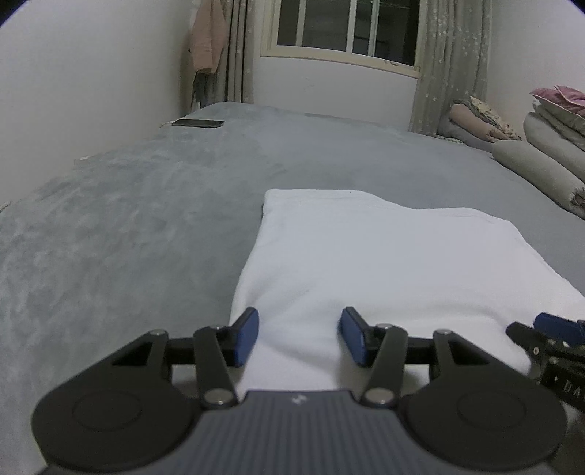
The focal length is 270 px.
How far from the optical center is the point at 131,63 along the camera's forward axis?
3.671ft

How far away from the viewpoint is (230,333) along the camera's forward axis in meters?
0.110

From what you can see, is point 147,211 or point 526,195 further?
point 526,195

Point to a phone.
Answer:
[197, 122]

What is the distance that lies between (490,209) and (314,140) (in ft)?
1.450

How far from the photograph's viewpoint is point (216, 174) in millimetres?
377

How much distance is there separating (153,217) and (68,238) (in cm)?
9.9

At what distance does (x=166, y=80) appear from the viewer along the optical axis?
1597mm

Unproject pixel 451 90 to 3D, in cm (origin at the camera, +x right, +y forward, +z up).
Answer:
(138.7, 188.4, 147.9)

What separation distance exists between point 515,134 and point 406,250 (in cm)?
216.0

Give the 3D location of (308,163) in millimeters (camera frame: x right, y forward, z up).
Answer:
(15, 464, 155)

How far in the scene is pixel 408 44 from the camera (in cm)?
191.7

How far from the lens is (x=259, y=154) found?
0.490 m

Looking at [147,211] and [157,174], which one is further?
[157,174]

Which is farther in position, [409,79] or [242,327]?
[409,79]

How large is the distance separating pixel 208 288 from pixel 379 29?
282.2cm

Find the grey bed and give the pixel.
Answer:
(128,226)

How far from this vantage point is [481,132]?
152.5 cm

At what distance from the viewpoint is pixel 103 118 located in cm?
105.2
